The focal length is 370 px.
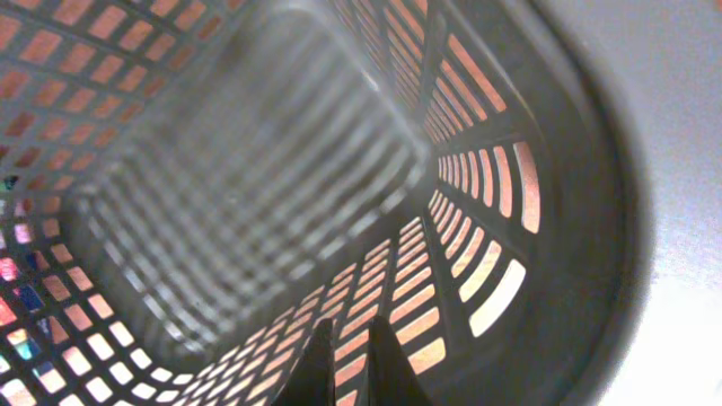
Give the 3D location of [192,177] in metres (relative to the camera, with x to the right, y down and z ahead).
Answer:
(-0.165, -0.024, 0.364)

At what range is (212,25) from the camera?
0.322 meters

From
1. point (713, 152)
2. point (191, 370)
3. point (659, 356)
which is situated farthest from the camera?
point (191, 370)

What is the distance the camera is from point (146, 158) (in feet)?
1.214

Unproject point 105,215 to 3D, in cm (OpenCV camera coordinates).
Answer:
(-27.0, 1.5, 38.8)

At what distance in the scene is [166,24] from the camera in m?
0.293

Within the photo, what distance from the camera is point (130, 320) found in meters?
0.387

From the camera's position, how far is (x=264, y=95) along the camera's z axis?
0.338 meters

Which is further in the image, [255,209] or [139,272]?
[139,272]

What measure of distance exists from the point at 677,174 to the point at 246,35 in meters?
0.384

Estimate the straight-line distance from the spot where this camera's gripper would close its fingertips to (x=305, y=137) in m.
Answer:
0.263

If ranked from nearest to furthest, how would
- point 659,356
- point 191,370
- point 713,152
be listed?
point 713,152, point 659,356, point 191,370

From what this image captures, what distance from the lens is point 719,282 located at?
29.7 cm

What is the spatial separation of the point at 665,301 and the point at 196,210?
43.3 cm

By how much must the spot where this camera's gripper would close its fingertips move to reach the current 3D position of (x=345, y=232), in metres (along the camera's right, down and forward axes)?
(-0.011, -0.006, 0.245)

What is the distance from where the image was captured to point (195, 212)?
368 mm

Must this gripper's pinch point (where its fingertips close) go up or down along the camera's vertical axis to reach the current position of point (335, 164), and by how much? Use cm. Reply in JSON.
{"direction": "up", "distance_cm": 6.9}

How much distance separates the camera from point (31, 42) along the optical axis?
0.776 feet

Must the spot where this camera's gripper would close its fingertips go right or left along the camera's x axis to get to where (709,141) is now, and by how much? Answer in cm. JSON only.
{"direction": "right", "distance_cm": 27.9}

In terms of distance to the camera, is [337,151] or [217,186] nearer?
[337,151]

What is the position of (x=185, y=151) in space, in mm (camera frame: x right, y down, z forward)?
(-170, -50, 361)

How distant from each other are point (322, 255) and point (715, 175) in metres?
0.332

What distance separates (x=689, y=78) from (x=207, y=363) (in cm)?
50.8

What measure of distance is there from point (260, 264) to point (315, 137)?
0.448ft

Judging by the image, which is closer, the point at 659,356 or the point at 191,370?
the point at 659,356

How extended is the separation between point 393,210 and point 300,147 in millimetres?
103

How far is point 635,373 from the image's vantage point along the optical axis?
322 mm
